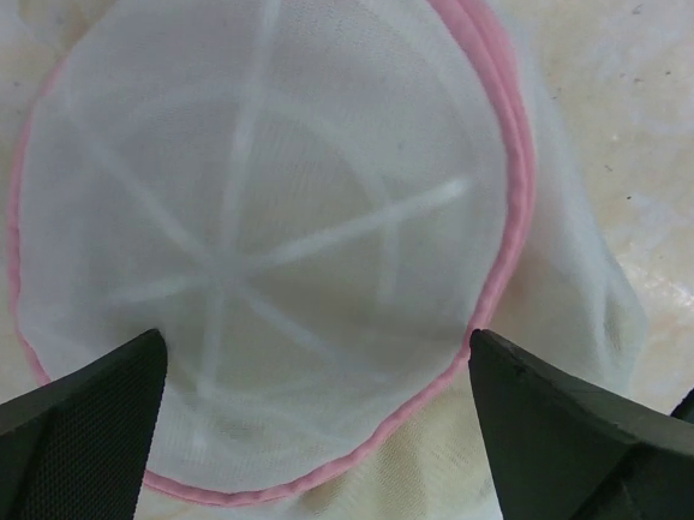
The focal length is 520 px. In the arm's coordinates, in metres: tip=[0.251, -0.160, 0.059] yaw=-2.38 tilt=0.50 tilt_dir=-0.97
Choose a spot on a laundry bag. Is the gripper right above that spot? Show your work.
Laundry bag: pixel (297, 198)
Going straight down, the gripper lands at: (318, 343)
Gap right in the picture ≈ -0.006 m
Gap up in the picture ≈ 0.043 m
Picture right, in the arm's axes = (cos(yaw), sin(yaw)) = (cos(-2.38), sin(-2.38)) = (-0.724, -0.690)
Picture up, in the arm's axes = (-sin(yaw), cos(yaw)) = (0.690, -0.724)
Move = gap right × picture right + gap up × picture up = -0.006 × (-0.724, -0.690) + 0.043 × (0.690, -0.724) = (0.034, -0.027) m
New position = tip + move = (0.251, -0.160) + (0.034, -0.027) = (0.285, -0.187) m
Length of the move = √(0.034² + (-0.027)²) = 0.043 m
Lined up (within 0.02 m)? 0.043 ≥ 0.02, so no
